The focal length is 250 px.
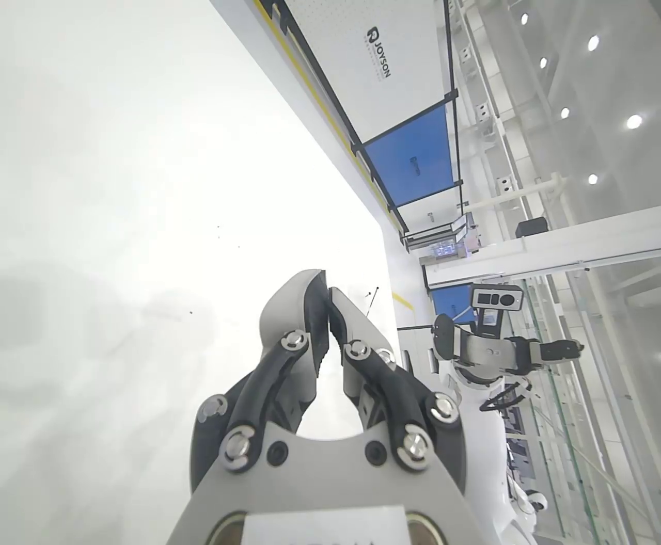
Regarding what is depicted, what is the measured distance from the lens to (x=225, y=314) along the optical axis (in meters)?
0.23

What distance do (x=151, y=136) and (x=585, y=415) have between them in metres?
5.99

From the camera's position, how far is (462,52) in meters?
4.16

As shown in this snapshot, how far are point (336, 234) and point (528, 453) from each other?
230.61 inches

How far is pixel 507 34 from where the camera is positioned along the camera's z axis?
396.1 centimetres

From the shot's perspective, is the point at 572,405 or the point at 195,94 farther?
the point at 572,405

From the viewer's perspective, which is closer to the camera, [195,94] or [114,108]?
[114,108]

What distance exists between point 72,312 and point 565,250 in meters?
4.67

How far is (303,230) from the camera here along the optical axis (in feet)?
1.24

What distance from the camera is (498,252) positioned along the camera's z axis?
12.183 ft

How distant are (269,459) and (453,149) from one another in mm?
3209

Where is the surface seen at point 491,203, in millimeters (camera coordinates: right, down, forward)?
(3049, -1577, 4284)

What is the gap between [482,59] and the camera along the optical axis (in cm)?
421.6

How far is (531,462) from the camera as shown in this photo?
13.046 feet

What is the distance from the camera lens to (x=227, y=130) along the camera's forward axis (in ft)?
0.89

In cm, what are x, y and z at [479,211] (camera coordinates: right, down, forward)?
(298.5, -149.1, 452.4)

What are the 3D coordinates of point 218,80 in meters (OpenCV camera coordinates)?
(-0.128, -0.245, 0.271)

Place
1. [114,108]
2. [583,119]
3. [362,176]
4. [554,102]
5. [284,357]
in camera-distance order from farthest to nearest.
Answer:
[554,102] > [583,119] > [362,176] > [114,108] > [284,357]

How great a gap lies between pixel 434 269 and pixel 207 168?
4.52 meters

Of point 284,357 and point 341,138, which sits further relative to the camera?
point 341,138

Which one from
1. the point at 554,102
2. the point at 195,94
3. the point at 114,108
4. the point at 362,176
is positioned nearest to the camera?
the point at 114,108

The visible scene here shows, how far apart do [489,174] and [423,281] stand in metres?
2.41

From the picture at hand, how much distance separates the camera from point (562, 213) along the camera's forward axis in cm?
399.0
